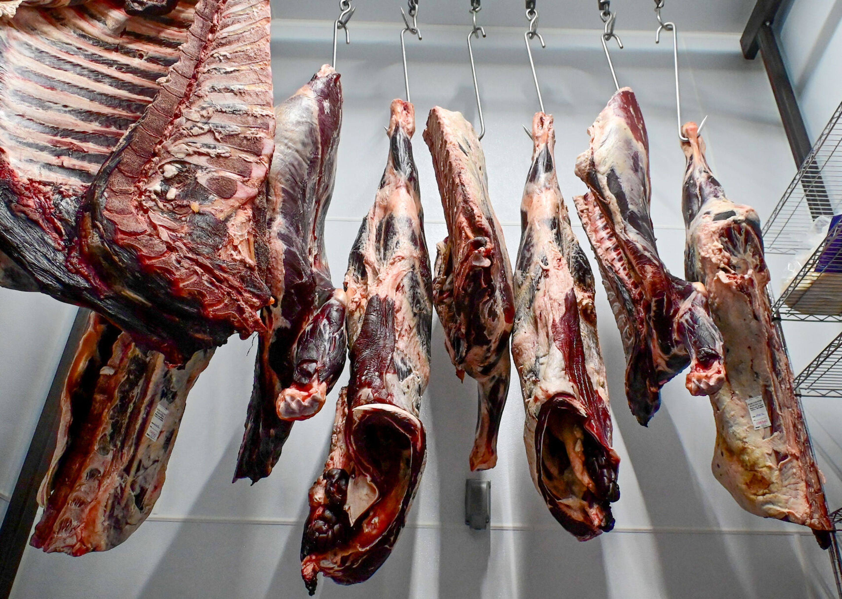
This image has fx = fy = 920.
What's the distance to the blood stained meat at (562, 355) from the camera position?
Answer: 251.6 cm.
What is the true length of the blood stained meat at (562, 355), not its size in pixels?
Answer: 118.2 cm.
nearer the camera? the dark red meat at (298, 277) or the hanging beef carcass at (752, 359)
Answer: The dark red meat.
